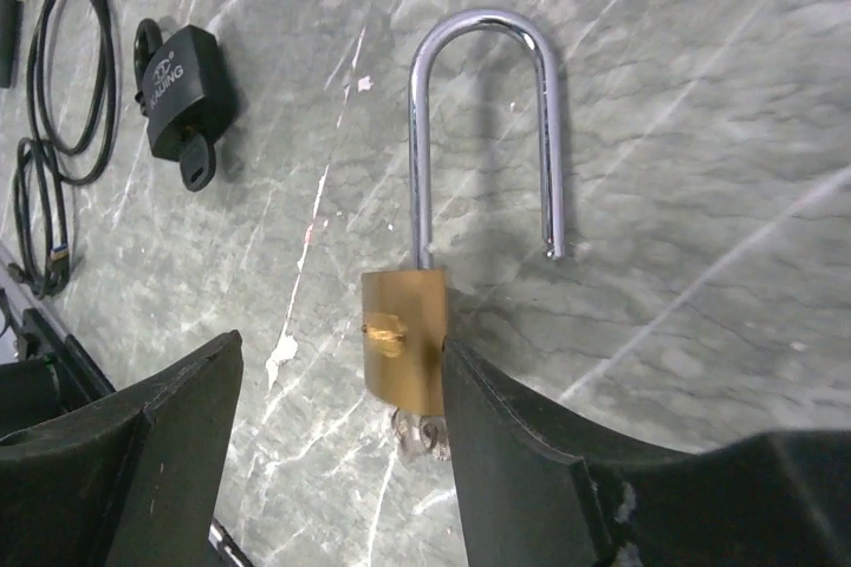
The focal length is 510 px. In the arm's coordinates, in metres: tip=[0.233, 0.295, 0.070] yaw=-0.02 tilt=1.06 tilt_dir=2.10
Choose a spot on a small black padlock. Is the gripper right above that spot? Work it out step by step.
Small black padlock: pixel (188, 99)
Where the gripper would land: (392, 336)
Offset right in the image ≈ -0.127 m
Offset up in the image ≈ 0.104 m
Image right, in the arm's axes = (cos(yaw), sin(yaw)) = (cos(-0.02), sin(-0.02)) = (1.000, -0.020)
Image up, in the arm's axes = (-sin(yaw), cos(yaw)) = (0.020, 1.000)
Move = offset right × image right + offset up × image up = -0.127 × (1.000, -0.020) + 0.104 × (0.020, 1.000) = (-0.125, 0.107) m
Goal = tip + move = (0.233, 0.295) + (-0.125, 0.107) = (0.108, 0.402) m
Length of the move = √((-0.125)² + 0.107²) = 0.165 m
Lined up (within 0.02 m)? 0.165 ≥ 0.02, so no
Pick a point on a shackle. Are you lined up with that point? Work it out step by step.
Shackle: pixel (553, 236)
Where the gripper would land: (392, 336)
Offset right in the image ≈ 0.041 m
Offset up in the image ≈ 0.032 m
Image right, in the arm's axes = (cos(yaw), sin(yaw)) = (cos(-0.02), sin(-0.02)) = (1.000, -0.020)
Image up, in the arm's axes = (-sin(yaw), cos(yaw)) = (0.020, 1.000)
Move = offset right × image right + offset up × image up = 0.041 × (1.000, -0.020) + 0.032 × (0.020, 1.000) = (0.042, 0.031) m
Goal = tip + move = (0.233, 0.295) + (0.042, 0.031) = (0.275, 0.326) m
Length of the move = √(0.042² + 0.031²) = 0.052 m
Lined up (within 0.02 m)? 0.052 ≥ 0.02, so no
